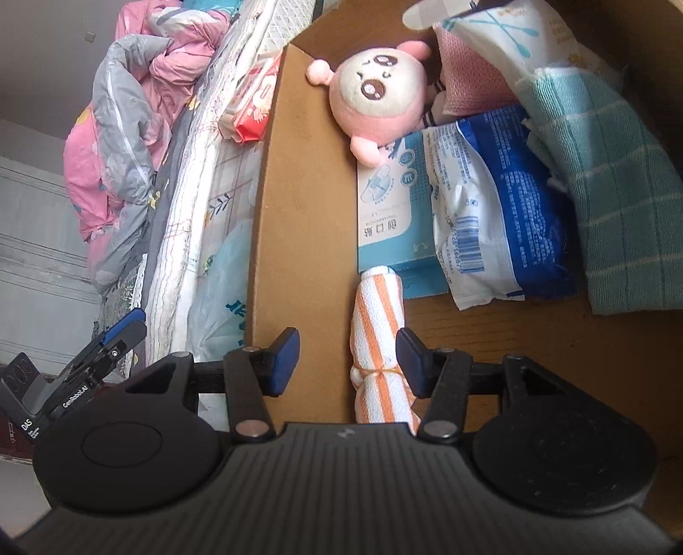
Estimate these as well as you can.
1. the depth at the spot at pixel (199,214)?
Estimated at 22.7 inches.
2. Is the distance from the camera to the spot at pixel (556,338) smaller than the distance from the camera to the spot at pixel (601,278)? Yes or no?
no
3. What's the camera's distance to the spot at pixel (447,320)?
The camera is 9.2 inches from the spot at pixel (447,320).
4. For this image, is the spot at pixel (184,32) less than 66 inches away from the camera? Yes or no?
yes
5. Any idea how far the spot at pixel (601,278) is from the spot at pixel (556,338)?
About 2.0 inches.
6. Give the depth of the spot at pixel (463,45) relative to the camera.
The camera is 8.1 inches from the spot at pixel (463,45).
7. Between the spot at pixel (385,137) and the spot at pixel (184,32), what's the distance?
Just about 41.6 inches.
